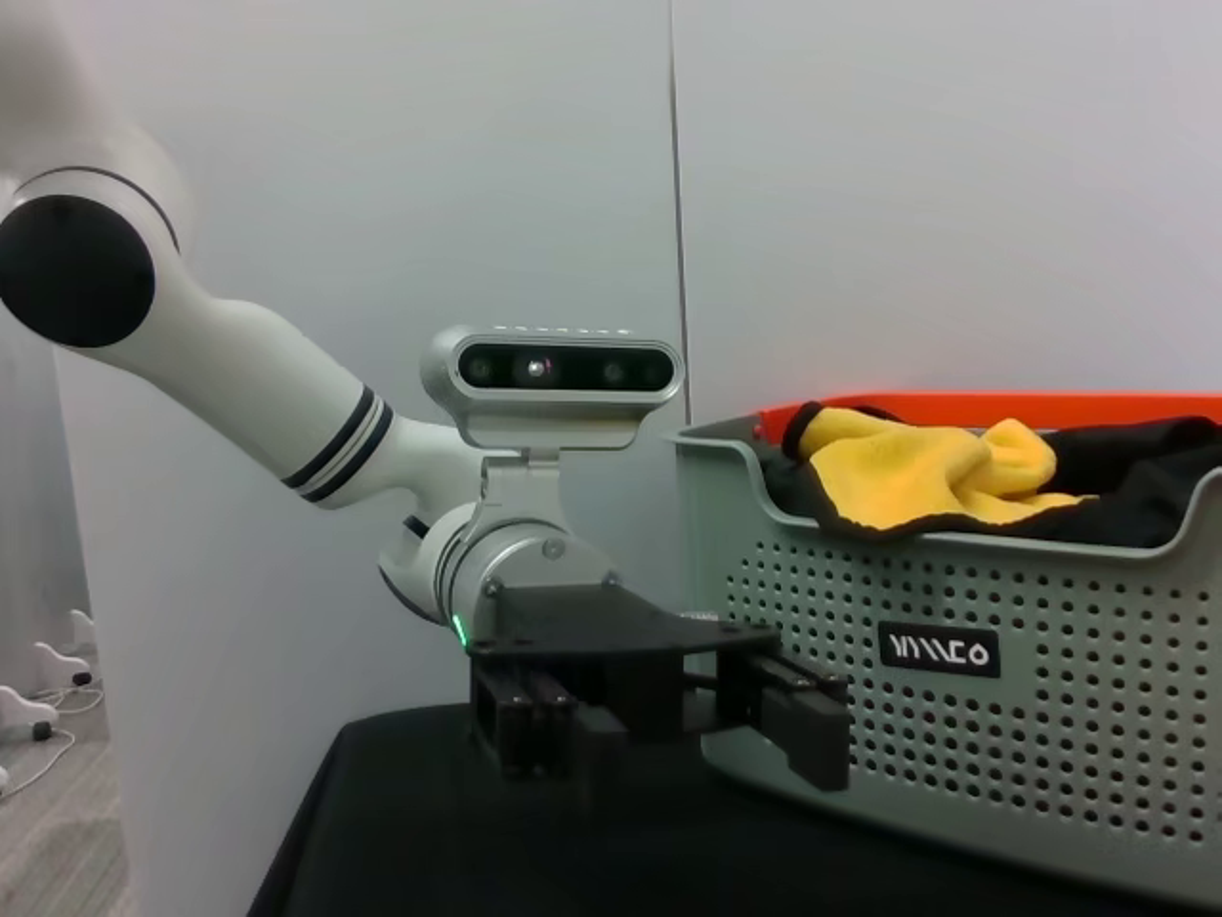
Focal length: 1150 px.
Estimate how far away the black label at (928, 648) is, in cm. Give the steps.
Real span: about 5.4 cm
Opposite edges: (881, 645), (999, 654)
Span in the image = sqrt((999 - 881)^2 + (654 - 645)^2) = 118 px
Distance = focal length * real span / span in the image = 1150 * 5.4 / 118 = 52.6 cm
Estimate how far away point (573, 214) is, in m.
0.728
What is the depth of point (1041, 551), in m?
0.484
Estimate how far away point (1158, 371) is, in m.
0.810
